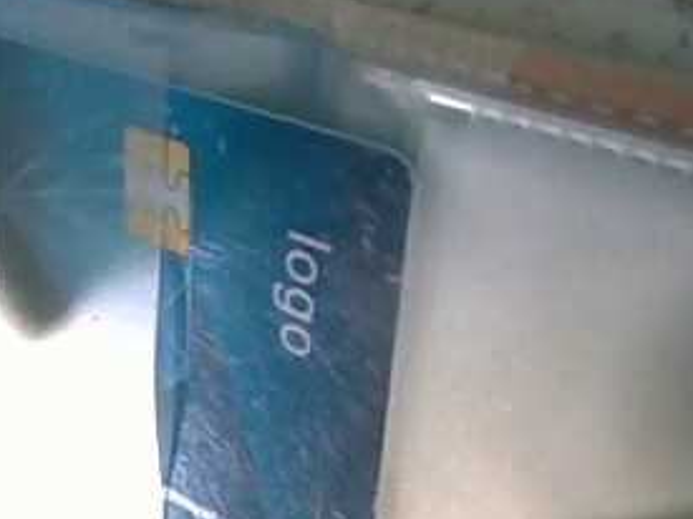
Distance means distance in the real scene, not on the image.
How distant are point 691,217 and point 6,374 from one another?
93 mm

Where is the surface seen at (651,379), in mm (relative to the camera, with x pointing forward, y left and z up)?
(73, -22, -9)

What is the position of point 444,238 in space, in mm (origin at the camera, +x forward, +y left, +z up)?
(80, -8, 2)

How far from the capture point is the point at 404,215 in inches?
3.21

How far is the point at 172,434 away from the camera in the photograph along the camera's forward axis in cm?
10.8

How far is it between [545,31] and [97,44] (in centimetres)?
4.6

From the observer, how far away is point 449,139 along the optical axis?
0.077 metres

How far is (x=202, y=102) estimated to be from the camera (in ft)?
0.299

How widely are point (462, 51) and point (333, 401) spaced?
0.034 meters

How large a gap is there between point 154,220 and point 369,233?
26 millimetres

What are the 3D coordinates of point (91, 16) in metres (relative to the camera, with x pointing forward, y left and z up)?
(0.097, 0.025, 0.024)

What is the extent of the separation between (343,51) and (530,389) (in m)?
0.031

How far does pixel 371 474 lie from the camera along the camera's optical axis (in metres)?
0.092

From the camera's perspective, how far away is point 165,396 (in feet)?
0.351

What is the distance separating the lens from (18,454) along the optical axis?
13.4 cm

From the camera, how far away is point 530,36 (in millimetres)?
75

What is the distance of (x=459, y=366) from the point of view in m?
0.083

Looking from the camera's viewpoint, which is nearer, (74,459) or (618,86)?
(618,86)

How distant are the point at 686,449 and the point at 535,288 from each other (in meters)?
0.016
